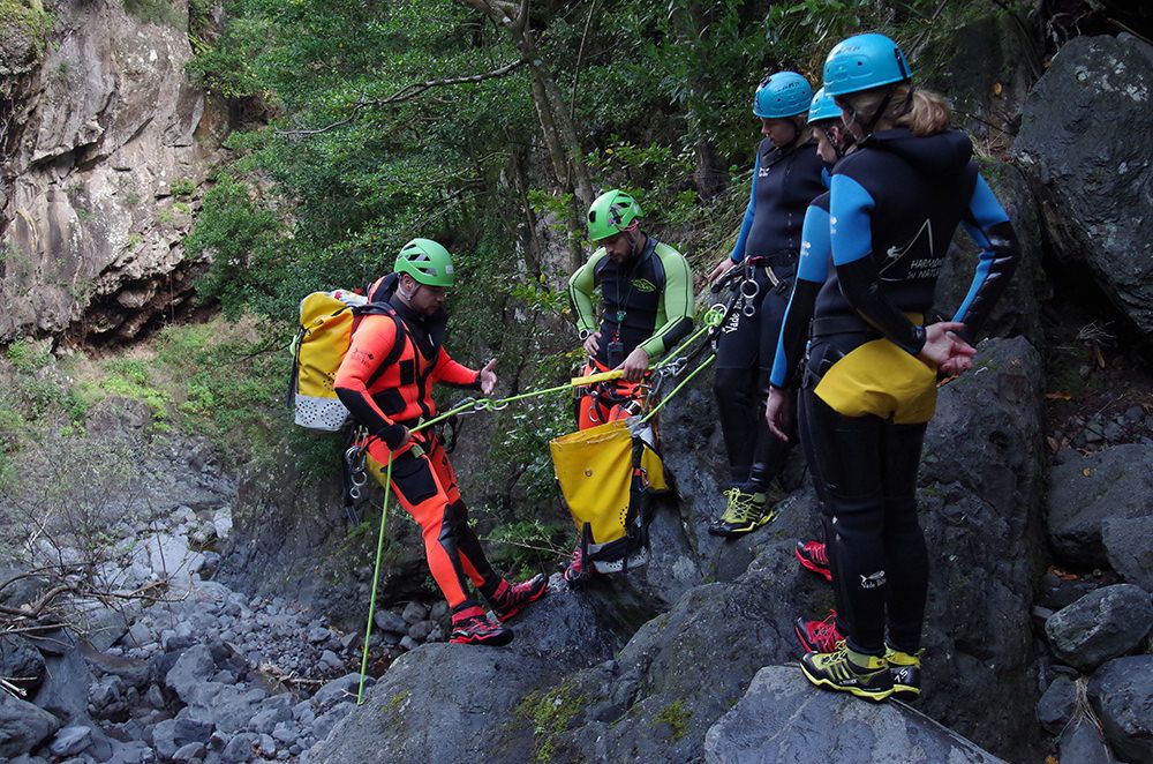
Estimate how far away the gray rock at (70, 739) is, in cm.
790.2
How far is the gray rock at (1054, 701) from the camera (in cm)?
394.3
